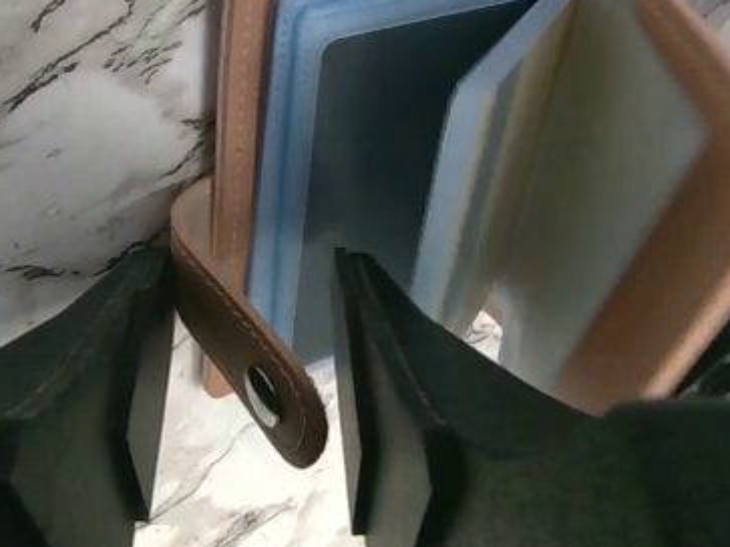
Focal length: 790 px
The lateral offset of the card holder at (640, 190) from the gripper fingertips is seven centimetres right.
